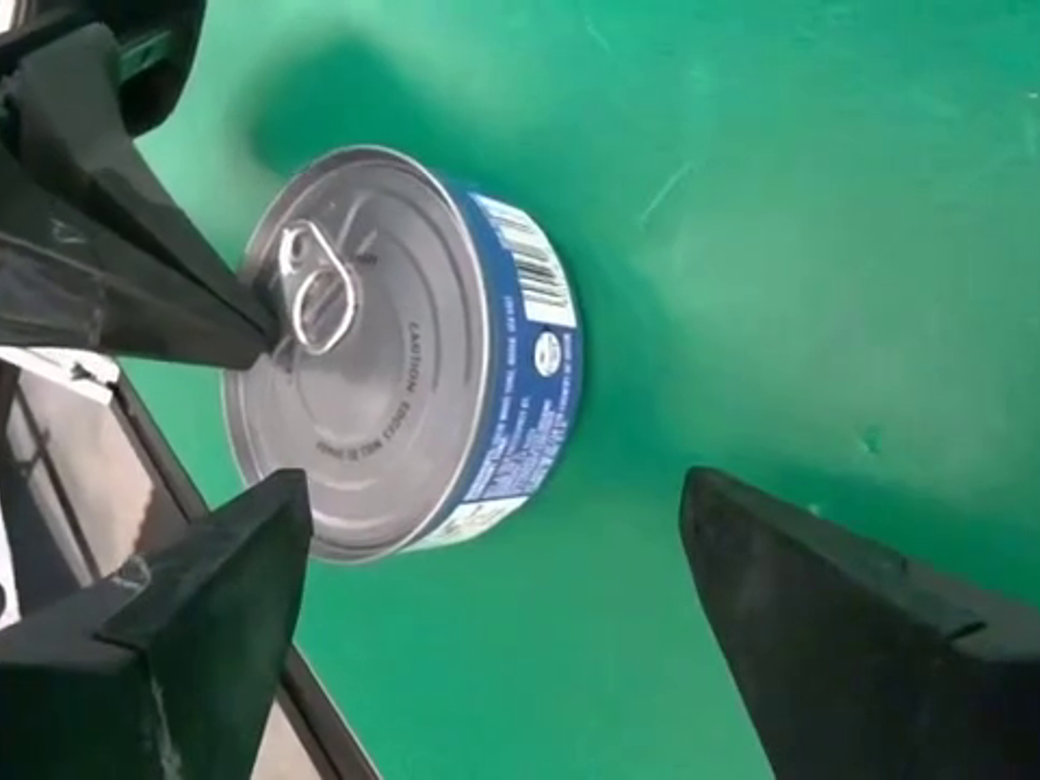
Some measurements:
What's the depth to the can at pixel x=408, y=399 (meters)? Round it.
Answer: Maybe 0.14m.
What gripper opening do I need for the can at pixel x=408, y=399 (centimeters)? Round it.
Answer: Something like 7cm.
